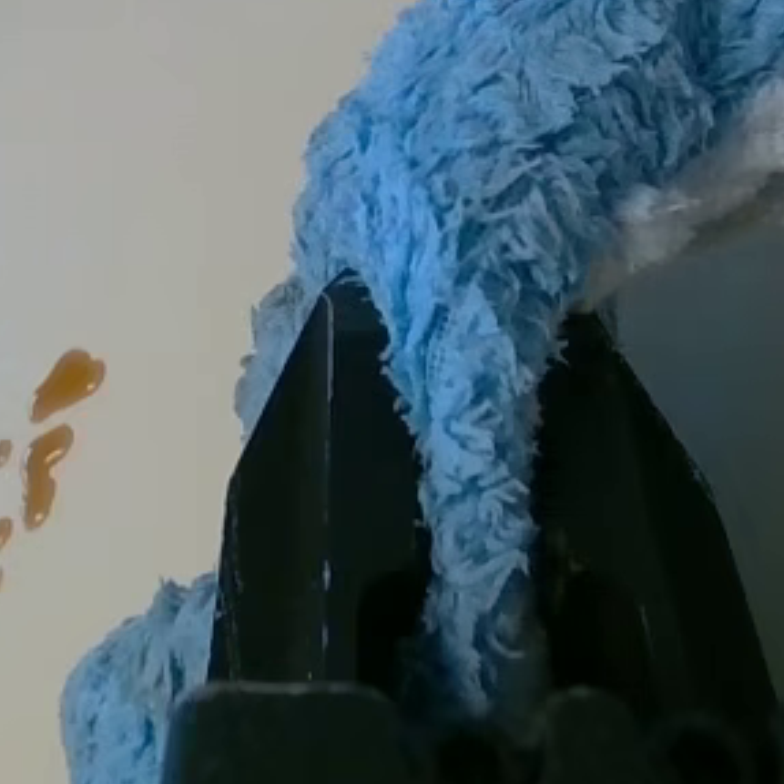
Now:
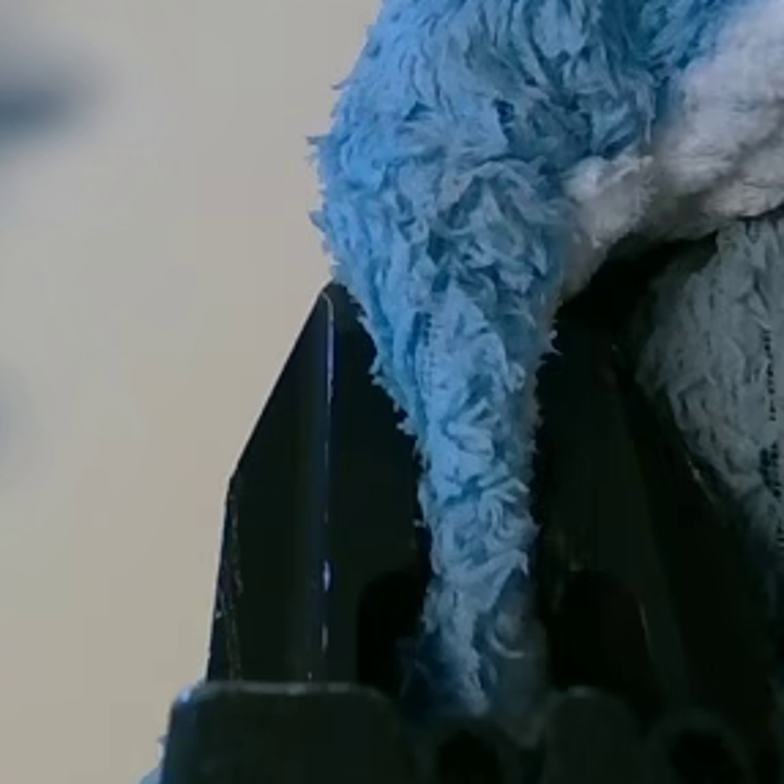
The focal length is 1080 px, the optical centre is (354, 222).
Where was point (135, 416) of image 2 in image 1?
out of view
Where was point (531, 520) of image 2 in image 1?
on the gripper
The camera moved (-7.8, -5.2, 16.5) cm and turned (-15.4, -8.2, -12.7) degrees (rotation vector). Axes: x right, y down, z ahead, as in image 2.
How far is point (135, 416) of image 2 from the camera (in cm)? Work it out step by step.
In image 1: out of view, so can't triangulate
Depth by eye ≈ 18.4 cm
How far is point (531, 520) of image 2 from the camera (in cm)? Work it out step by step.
In image 1: it moves with the camera, so can't triangulate
Depth by eye ≈ 8.1 cm
